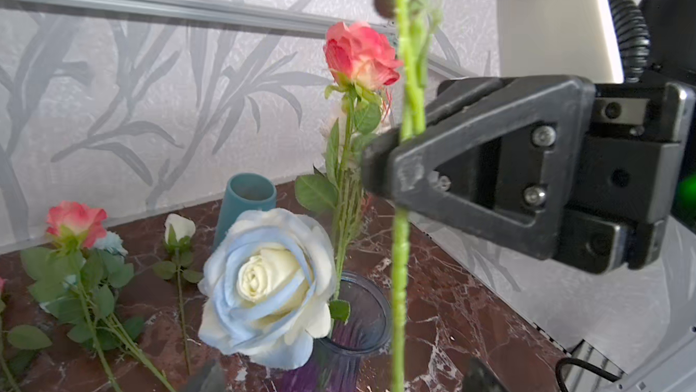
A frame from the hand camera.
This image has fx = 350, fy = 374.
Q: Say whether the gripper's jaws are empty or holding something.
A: The gripper's jaws are holding a green stem.
Q: How long is a straight line from the fingertips to the coral rose seen at (360,54)? Answer in a sentence.
A: The distance separating the coral rose seen at (360,54) from the fingertips is 27.9 cm.
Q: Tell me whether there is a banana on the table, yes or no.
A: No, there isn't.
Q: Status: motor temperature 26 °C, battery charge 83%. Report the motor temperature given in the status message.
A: 26 °C
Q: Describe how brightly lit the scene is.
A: The scene is brightly and fairly evenly lit.
